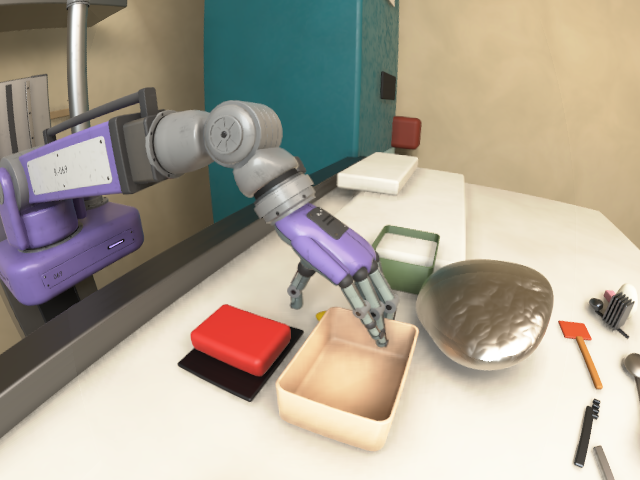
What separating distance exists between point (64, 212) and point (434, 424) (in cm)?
68.2

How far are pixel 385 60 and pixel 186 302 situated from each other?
4.584 ft

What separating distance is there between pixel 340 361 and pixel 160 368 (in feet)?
0.657

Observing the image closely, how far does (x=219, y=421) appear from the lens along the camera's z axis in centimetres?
26.0

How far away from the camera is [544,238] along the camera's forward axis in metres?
0.653

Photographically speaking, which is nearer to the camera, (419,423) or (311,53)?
(419,423)

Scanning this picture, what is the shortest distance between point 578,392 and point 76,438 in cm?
53.1

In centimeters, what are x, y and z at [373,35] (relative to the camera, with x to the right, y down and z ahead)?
(21.5, -82.2, 112.1)

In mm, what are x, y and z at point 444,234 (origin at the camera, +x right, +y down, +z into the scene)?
(230, -10, 572)

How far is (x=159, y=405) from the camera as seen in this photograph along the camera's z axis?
0.875 feet

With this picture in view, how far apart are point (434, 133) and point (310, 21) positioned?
3.481 ft

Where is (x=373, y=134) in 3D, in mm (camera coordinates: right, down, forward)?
(232, -457, 1351)

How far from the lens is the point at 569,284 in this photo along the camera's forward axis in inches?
18.42

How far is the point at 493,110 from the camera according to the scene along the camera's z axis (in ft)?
5.218

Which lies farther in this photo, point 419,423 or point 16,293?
point 16,293

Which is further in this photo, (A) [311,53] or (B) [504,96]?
(B) [504,96]

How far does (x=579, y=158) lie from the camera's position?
4.774ft

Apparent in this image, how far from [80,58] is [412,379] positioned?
88.9 centimetres

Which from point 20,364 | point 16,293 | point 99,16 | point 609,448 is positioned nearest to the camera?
point 609,448

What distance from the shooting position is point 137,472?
19.6cm

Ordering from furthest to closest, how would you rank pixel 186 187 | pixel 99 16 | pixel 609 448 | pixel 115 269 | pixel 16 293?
pixel 186 187
pixel 115 269
pixel 99 16
pixel 16 293
pixel 609 448

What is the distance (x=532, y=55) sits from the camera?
1358mm

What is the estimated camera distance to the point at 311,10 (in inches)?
39.85
